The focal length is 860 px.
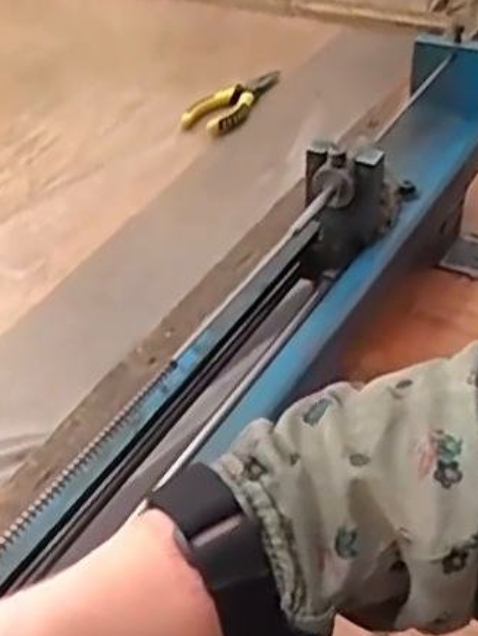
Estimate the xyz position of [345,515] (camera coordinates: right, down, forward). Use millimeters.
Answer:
(33, 61, 264)

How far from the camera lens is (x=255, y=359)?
2.154 feet

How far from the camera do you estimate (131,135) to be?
3.079ft

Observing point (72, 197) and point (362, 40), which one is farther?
point (362, 40)

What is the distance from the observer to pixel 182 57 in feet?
3.66

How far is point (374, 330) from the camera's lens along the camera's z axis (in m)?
0.68

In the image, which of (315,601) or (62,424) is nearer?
(315,601)

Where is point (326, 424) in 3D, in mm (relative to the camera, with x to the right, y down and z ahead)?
(29, 35, 282)

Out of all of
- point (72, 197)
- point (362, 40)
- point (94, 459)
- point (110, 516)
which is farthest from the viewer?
point (362, 40)

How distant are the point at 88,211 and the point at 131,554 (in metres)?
0.61

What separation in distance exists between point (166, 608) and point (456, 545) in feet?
0.30

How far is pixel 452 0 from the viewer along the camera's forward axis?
1.77 m

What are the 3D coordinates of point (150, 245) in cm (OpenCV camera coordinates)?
(-8.2, -6.7, 79.7)

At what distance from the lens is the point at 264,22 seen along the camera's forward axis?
1.12m

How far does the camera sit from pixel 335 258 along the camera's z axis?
0.63 metres

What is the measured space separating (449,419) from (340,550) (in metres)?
0.06

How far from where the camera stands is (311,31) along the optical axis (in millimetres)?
1127

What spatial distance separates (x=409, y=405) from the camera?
286 mm

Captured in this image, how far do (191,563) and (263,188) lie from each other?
650mm

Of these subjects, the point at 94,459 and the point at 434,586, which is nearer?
the point at 434,586

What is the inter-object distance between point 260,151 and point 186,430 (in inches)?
15.84

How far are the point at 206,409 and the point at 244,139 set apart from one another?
39.9 centimetres

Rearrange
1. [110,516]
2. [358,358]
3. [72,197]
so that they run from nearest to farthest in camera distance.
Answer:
[110,516]
[358,358]
[72,197]
